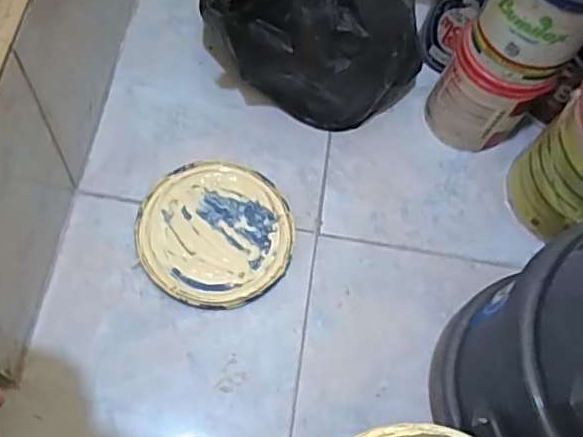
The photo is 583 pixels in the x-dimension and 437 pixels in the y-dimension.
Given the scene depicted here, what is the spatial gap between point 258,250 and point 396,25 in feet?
0.949

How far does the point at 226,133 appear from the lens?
0.743 metres

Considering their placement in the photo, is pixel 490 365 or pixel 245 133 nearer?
pixel 490 365

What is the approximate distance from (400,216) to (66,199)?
39.6 centimetres

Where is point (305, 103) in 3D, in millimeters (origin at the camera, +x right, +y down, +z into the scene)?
(14, -141, 734)

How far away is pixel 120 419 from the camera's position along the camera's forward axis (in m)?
0.578

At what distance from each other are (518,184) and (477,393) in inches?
12.19

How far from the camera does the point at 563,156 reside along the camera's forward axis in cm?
64.5

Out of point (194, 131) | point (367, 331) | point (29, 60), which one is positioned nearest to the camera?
point (29, 60)

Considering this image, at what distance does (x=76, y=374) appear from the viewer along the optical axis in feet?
1.929

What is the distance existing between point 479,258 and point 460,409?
0.703 ft

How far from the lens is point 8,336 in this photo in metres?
0.535

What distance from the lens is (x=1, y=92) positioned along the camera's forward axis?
44.0 cm

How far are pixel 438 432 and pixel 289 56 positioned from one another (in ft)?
1.350

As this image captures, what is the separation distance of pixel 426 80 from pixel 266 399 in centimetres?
46.0

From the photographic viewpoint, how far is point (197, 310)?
63.4 cm

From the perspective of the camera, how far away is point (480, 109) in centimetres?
70.0

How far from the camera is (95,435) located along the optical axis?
1.864 feet

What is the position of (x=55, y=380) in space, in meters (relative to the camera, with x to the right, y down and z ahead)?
(-0.247, 0.170, 0.583)

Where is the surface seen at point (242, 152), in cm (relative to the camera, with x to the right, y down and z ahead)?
(-6.3, -8.2, 73.0)

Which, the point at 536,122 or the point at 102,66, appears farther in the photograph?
the point at 536,122

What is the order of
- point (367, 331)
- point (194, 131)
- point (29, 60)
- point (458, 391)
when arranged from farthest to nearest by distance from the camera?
point (194, 131) > point (367, 331) > point (458, 391) > point (29, 60)

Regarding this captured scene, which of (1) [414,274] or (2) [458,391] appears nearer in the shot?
(2) [458,391]
